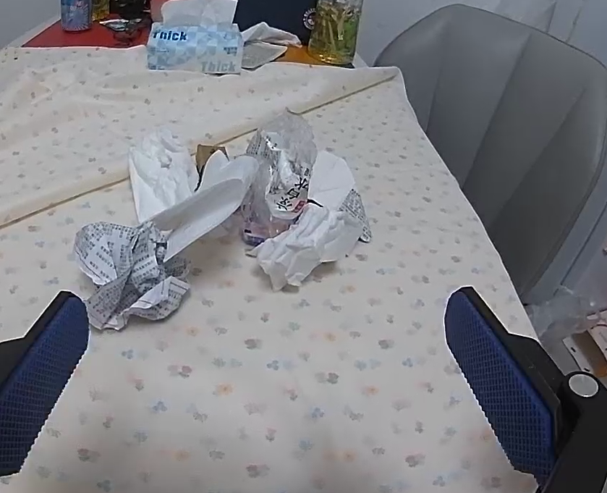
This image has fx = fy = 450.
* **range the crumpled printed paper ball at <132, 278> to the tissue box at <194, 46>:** 43.4 cm.
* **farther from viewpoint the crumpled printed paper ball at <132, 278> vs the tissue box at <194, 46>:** The tissue box.
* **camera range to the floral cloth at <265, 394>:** 25.5 cm.
